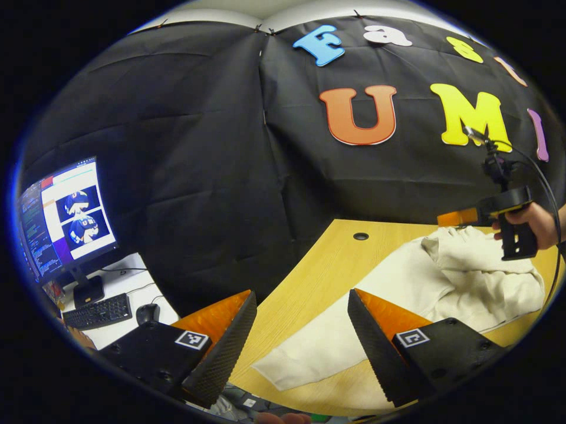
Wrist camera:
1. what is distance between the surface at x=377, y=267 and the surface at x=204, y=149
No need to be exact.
Approx. 707 millimetres
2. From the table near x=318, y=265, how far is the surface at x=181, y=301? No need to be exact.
Approx. 658 millimetres
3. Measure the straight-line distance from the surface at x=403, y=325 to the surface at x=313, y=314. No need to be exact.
Approx. 267 millimetres
